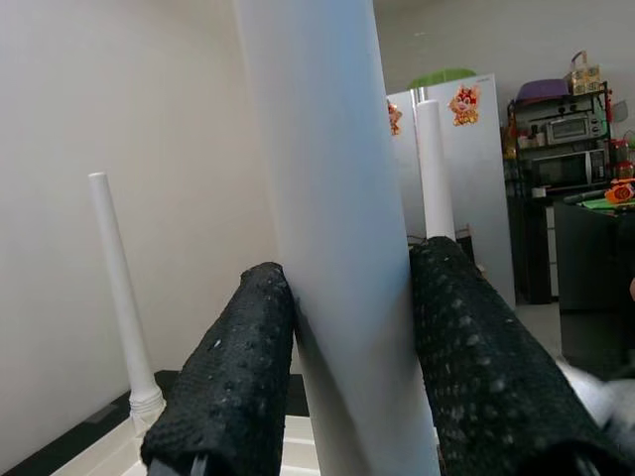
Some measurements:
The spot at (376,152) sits 8.0 centimetres from the camera.
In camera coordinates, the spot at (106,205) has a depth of 51.5 centimetres.
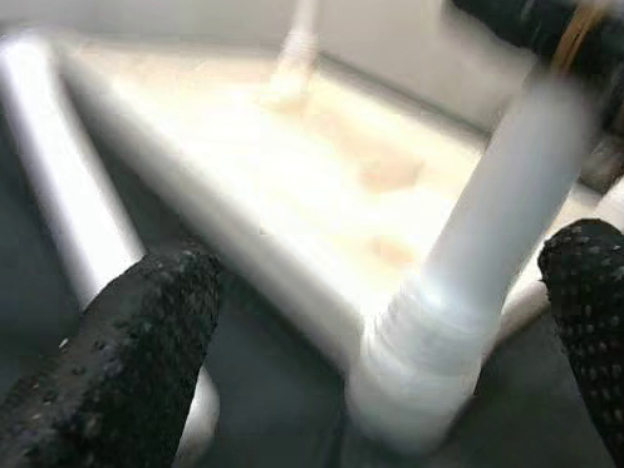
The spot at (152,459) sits 6.9 centimetres from the camera.
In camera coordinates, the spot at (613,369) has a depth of 7.3 centimetres.
